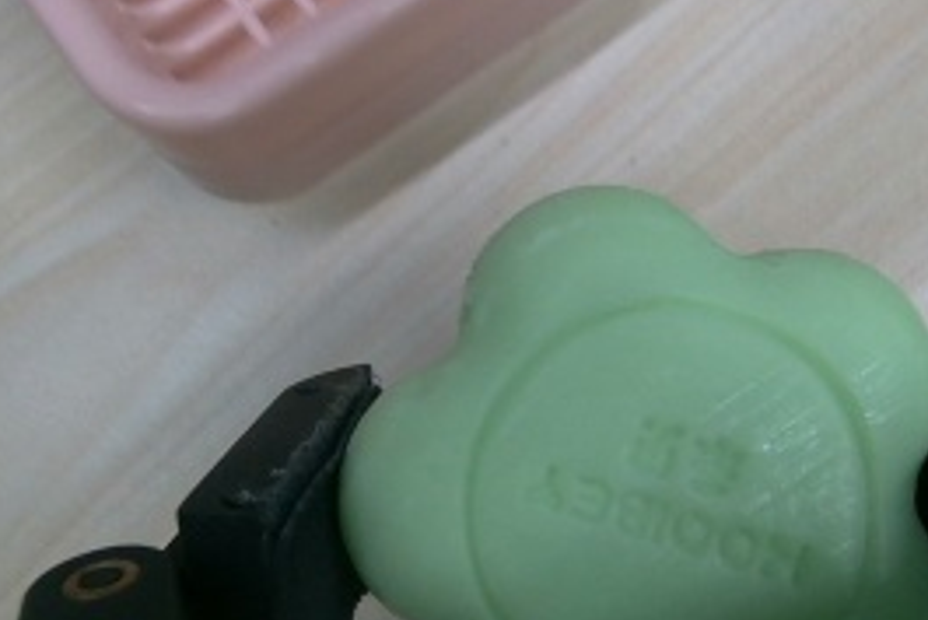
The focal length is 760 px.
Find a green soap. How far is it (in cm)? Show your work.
Location: (628, 485)
Endpoints: (344, 490), (912, 490)
Apparent span = 912 - 344 = 568 px
True span ≈ 5.6 cm
Distance from the camera = focal length · true span / apparent span = 760 · 5.6 / 568 = 7.5 cm
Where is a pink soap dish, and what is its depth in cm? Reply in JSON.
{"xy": [260, 54], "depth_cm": 11.7}
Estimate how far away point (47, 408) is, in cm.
14.4
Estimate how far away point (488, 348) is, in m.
0.074
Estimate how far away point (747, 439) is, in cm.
7.0
